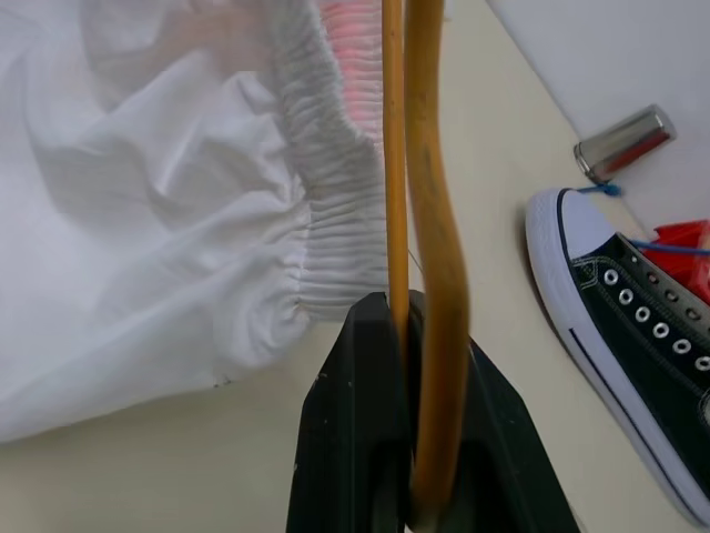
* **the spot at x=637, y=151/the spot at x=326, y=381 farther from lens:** the spot at x=637, y=151
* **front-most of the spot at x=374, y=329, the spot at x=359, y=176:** the spot at x=374, y=329
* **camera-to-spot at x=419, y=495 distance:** 6 cm
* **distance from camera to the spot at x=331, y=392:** 7 cm
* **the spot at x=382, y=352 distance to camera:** 7 cm
